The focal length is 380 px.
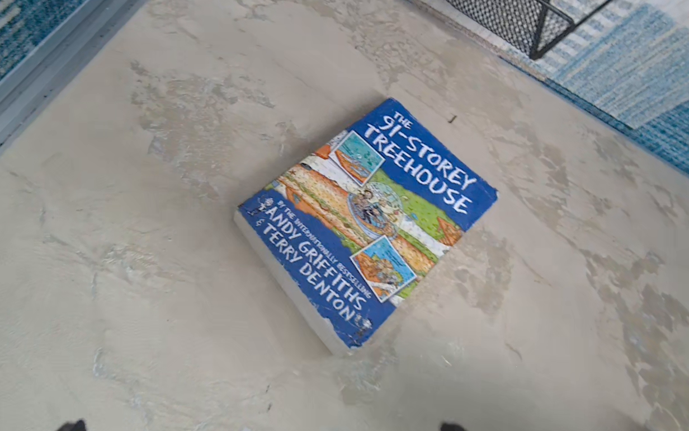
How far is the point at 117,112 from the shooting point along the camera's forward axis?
0.931 ft

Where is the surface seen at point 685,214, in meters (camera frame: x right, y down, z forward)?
(0.389, -0.005, 0.542)

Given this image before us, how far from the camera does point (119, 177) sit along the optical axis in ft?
0.882

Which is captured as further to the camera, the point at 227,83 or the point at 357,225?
the point at 227,83

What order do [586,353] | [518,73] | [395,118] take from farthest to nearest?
[518,73], [586,353], [395,118]

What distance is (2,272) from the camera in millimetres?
215

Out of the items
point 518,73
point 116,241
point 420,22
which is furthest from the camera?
point 518,73

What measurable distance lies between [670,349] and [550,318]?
5.40 inches

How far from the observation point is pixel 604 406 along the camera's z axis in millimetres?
393

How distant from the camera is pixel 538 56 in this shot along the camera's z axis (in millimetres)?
390

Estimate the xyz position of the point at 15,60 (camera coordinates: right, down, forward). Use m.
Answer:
(-0.316, -0.140, 0.298)

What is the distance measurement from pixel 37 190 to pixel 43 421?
0.487 feet

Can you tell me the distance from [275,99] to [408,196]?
0.490 ft

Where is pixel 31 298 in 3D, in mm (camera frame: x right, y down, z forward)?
(-213, 53, 219)

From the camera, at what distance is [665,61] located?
51.1 centimetres

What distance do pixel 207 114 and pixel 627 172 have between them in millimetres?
499

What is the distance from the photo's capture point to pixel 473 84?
47.8 centimetres

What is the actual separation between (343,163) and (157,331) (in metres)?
0.194

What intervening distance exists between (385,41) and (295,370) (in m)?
0.347

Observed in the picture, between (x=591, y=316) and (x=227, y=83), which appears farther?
(x=591, y=316)

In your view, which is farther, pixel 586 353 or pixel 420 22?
pixel 420 22

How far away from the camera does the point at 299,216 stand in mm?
296

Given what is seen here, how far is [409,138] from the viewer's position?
0.370 m
